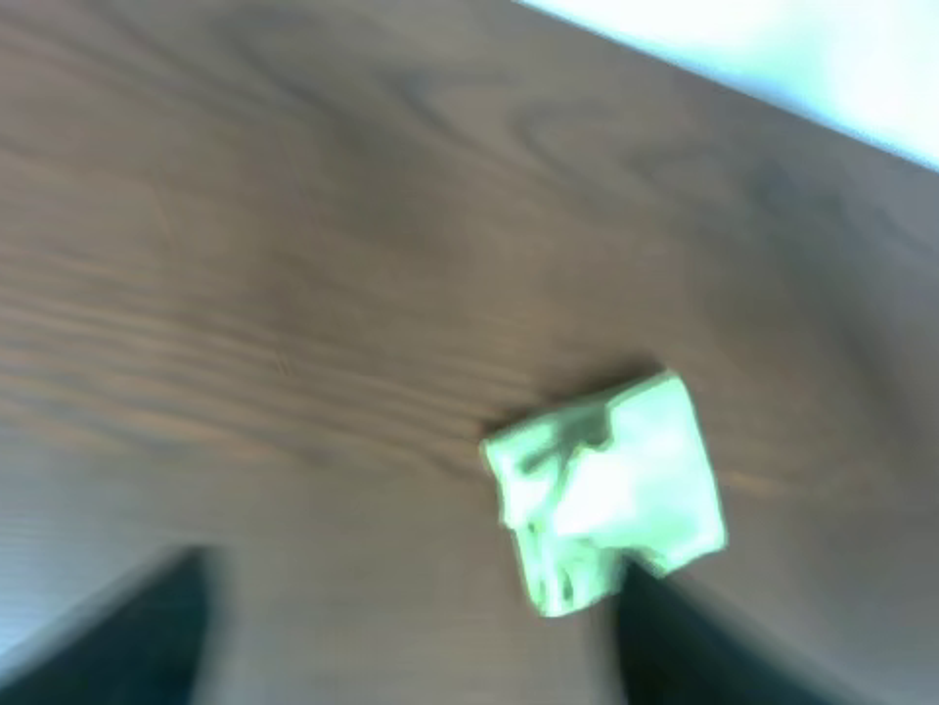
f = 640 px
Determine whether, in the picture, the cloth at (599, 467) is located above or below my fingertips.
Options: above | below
above
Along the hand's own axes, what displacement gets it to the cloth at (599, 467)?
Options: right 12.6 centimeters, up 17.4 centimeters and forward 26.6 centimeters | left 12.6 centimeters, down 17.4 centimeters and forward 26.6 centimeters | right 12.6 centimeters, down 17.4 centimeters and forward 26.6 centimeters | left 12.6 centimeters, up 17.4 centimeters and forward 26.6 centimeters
right 12.6 centimeters, down 17.4 centimeters and forward 26.6 centimeters
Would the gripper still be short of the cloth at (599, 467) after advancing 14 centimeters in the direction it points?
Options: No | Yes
Yes
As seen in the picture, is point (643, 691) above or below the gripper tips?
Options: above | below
below
